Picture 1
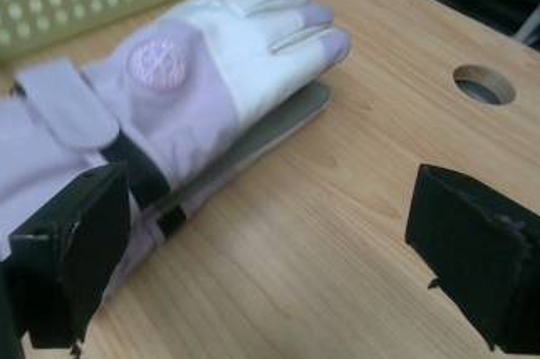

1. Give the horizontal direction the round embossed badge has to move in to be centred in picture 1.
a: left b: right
b
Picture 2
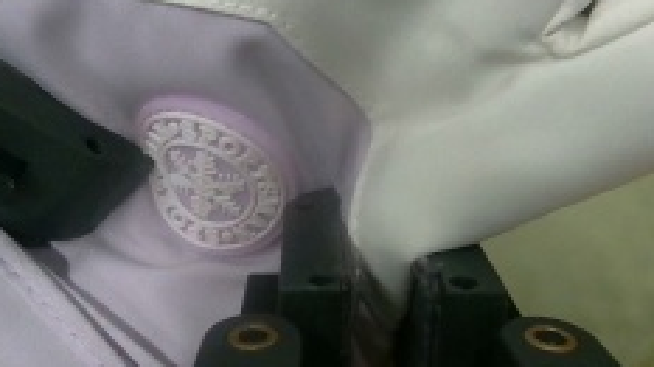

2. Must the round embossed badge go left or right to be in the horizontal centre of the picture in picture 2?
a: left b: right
b
